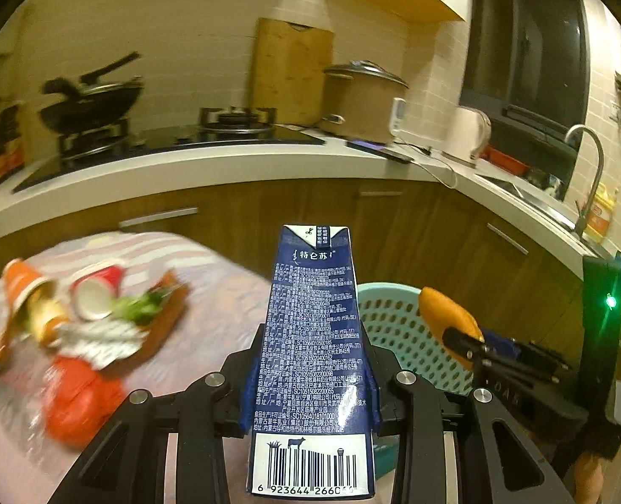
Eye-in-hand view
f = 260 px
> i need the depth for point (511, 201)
51.4 cm
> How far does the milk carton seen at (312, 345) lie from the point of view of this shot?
9.1 cm
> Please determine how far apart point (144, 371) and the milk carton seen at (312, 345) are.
19.6 cm
